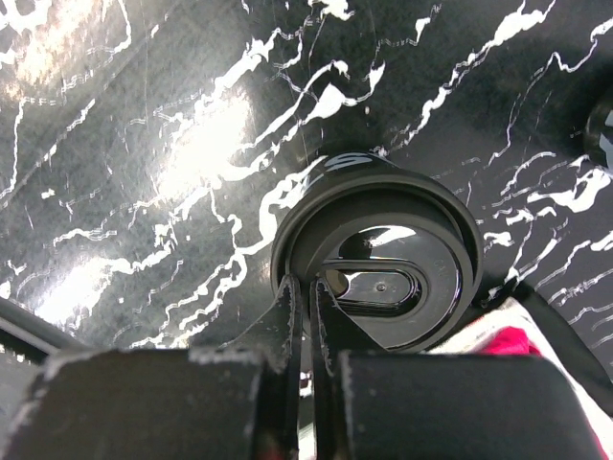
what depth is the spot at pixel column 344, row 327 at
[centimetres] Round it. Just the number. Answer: 9
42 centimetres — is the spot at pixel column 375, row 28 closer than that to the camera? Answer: yes
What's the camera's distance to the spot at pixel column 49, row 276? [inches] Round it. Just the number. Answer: 10
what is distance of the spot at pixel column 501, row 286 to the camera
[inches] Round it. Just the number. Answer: 11
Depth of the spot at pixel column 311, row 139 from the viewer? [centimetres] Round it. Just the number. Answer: 23
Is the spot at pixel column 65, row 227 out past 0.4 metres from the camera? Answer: no
